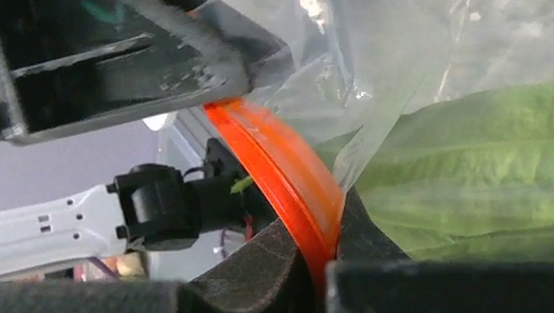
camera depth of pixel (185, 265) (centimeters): 84
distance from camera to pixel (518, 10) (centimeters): 30
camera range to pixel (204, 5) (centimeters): 20
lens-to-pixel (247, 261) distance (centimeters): 9
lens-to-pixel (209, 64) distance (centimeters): 17
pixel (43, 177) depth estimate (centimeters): 84
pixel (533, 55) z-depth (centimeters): 30
